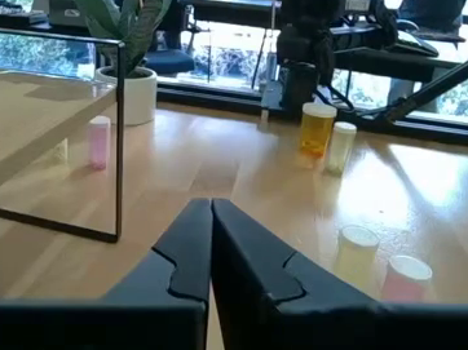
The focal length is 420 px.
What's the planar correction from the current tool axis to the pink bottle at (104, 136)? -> Left by 9.3 cm, down by 10.4 cm
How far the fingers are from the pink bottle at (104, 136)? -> Roughly 40.4 cm
